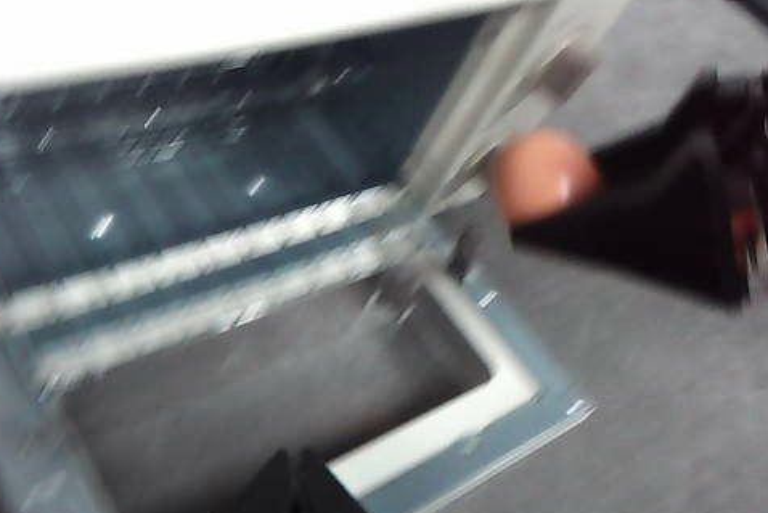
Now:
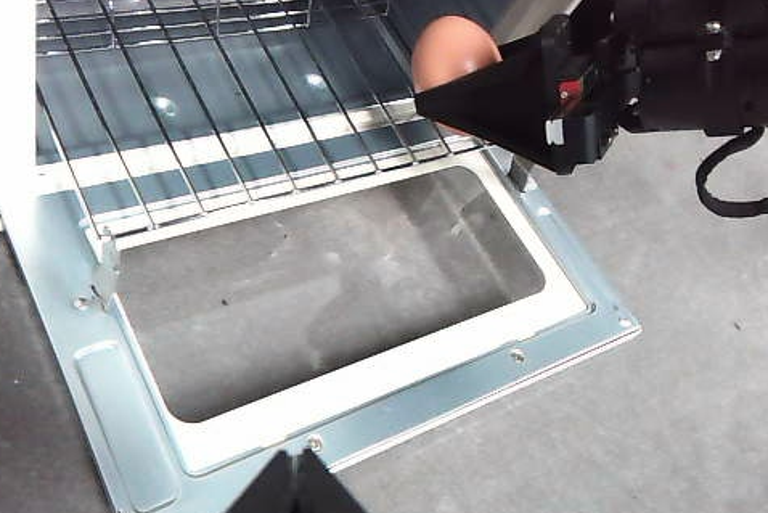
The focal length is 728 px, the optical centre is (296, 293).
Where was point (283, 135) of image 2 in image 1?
[226, 250]
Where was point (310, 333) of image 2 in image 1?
[267, 443]
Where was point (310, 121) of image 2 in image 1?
[249, 231]
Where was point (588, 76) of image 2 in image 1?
moved
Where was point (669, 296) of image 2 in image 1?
[617, 366]
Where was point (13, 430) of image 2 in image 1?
out of view
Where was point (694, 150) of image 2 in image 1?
hidden
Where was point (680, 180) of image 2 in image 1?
hidden
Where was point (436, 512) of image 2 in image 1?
out of view
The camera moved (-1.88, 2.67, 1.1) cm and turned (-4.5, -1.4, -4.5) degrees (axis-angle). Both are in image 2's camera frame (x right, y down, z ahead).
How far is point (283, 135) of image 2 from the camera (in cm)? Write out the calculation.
Same point in image 1: (226, 250)
Lens distortion: small
With the camera's turn undone = (226, 250) rotated by (4.5, 1.4, 4.5) degrees = (249, 188)
Disparity in y = 188 - 135 = 53 px
Pixels from centre = 188 - 293 = -105 px
Depth = (focal length × move down - pixels from centre × move ahead) / disparity = (728 × 2.67 - (-105) × 1.1) / 53 = (1943.76 - (-115.5)) / 53 = 2059.26 / 53 = 38.9 cm
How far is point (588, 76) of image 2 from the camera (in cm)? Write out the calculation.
Same point in image 1: it moved, so can't triangulate
Estimated depth ≈ 33.4 cm
